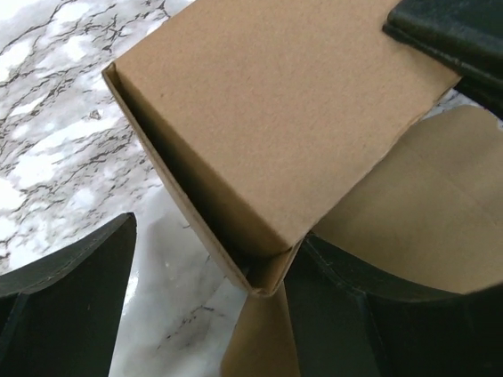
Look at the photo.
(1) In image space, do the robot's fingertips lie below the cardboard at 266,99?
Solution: Yes
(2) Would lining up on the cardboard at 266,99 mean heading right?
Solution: Yes
